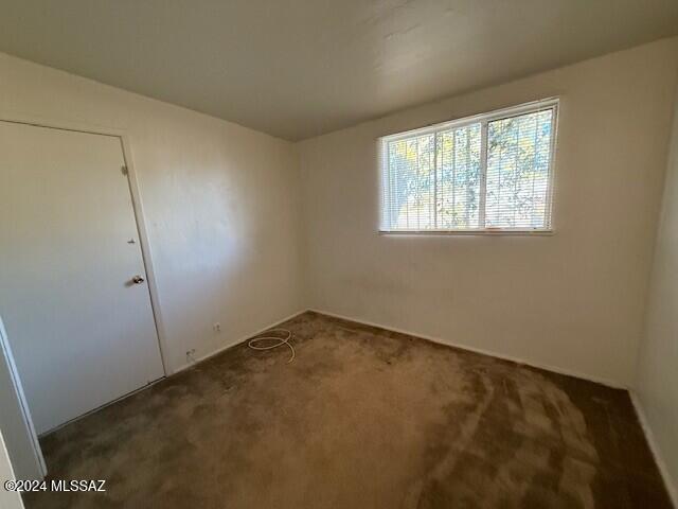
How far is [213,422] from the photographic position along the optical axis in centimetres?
187

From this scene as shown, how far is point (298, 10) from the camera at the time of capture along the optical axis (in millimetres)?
1371

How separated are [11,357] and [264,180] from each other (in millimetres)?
2542

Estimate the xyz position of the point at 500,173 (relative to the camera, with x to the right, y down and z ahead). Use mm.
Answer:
(1390, -697, 2287)

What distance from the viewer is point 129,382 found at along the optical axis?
2.22m

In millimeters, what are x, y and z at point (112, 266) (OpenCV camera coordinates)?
(-1778, 96, 2090)

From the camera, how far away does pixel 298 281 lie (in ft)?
12.8

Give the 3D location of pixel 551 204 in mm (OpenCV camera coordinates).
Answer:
(1676, -397, 2098)

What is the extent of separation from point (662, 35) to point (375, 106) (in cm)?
190

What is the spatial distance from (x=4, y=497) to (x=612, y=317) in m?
3.12

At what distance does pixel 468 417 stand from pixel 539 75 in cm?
258

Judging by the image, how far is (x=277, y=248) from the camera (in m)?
3.56

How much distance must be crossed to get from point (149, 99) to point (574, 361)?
4133mm

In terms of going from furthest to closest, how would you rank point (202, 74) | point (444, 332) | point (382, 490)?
1. point (444, 332)
2. point (202, 74)
3. point (382, 490)

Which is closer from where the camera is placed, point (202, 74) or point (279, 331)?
point (202, 74)

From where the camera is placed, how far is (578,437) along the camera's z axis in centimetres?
158

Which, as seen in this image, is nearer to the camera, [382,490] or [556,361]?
[382,490]

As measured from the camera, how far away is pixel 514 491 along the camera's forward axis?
1.32 meters

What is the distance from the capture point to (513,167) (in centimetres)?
223

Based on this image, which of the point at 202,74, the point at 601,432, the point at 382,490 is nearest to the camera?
the point at 382,490

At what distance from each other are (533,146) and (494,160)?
0.92ft

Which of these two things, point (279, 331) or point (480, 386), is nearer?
point (480, 386)

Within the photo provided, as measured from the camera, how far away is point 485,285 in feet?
8.15
